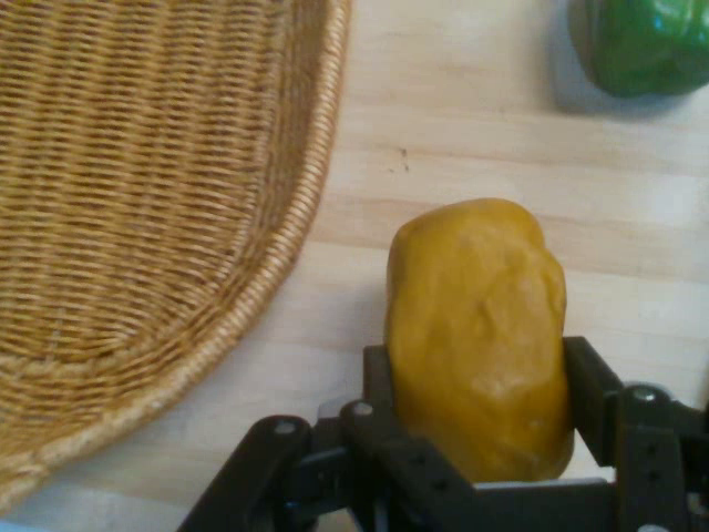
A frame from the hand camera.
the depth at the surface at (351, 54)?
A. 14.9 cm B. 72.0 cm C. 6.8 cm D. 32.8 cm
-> D. 32.8 cm
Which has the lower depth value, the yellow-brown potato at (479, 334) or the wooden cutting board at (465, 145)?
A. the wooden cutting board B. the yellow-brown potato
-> B. the yellow-brown potato
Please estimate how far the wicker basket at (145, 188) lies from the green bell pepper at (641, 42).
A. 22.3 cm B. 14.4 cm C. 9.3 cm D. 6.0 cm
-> A. 22.3 cm
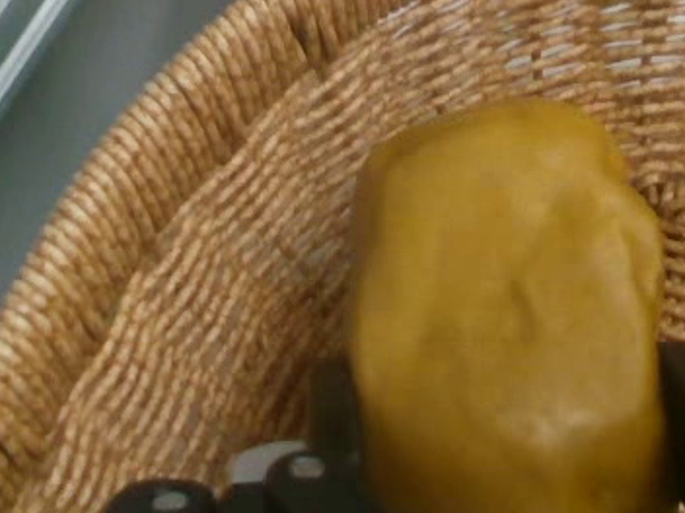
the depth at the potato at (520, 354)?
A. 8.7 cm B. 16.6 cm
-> B. 16.6 cm
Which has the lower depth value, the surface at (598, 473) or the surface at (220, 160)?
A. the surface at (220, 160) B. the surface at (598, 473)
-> B. the surface at (598, 473)
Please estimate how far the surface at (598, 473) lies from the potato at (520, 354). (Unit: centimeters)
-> 1.9 cm
